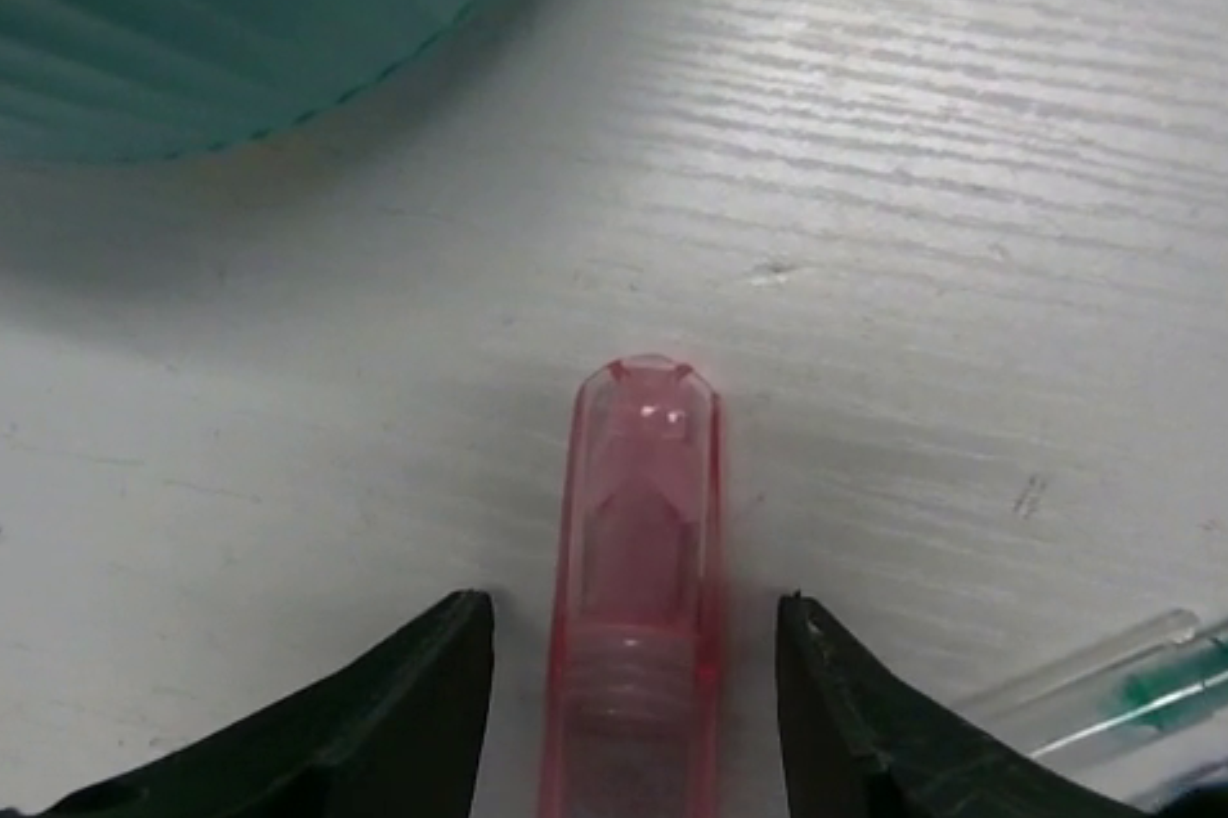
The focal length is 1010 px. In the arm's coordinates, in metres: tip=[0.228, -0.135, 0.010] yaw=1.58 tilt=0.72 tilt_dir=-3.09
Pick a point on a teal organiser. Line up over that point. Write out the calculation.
Teal organiser: pixel (47, 16)
Going straight down, the gripper lands at: (628, 617)
Gap right in the picture ≈ -0.036 m
Gap up in the picture ≈ 0.064 m
Picture right, in the arm's axes = (cos(yaw), sin(yaw)) = (cos(1.58), sin(1.58)) = (-0.009, 1.000)
Picture up, in the arm's axes = (-sin(yaw), cos(yaw)) = (-1.000, -0.009)
Move = gap right * picture right + gap up * picture up = -0.036 * (-0.009, 1.000) + 0.064 * (-1.000, -0.009) = (-0.064, -0.037) m
New position = tip + move = (0.228, -0.135) + (-0.064, -0.037) = (0.164, -0.172) m
Distance to move = sqrt((-0.064)^2 + (-0.037)^2) = 0.074 m
Lined up before moving (within 0.02 m)? 0.074 >= 0.02, so no
